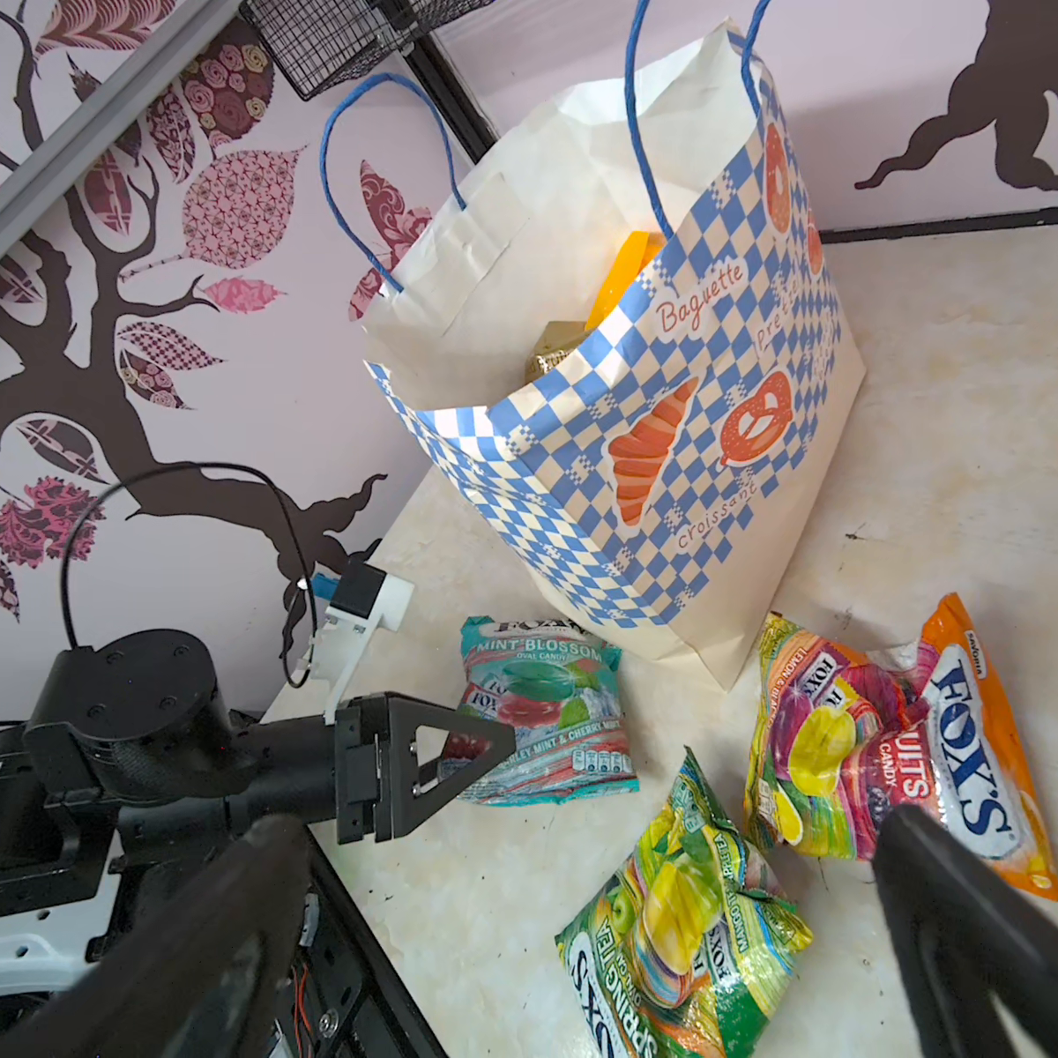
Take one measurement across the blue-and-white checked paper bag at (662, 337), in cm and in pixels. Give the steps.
Physical span ≈ 32.7 cm
Edge pixels: (499, 142), (808, 512)
Span in pixels = √((808 − 499)² + (512 − 142)²) = 482 px
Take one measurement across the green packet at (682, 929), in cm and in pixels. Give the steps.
Physical span ≈ 10.9 cm
Edge pixels: (609, 879), (780, 997)
Span in pixels = √((780 − 609)² + (997 − 879)²) = 208 px
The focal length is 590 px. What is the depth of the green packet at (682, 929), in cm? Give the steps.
Distance = focal length × physical span ÷ span in pixels = 590 × 10.9 ÷ 208 = 30.9 cm
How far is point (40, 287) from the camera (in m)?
0.546
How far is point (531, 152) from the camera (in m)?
0.435
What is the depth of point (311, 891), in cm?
49.8
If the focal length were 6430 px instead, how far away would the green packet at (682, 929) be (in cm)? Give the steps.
Distance = focal length × physical span ÷ span in pixels = 6430 × 10.9 ÷ 208 = 337.0 cm
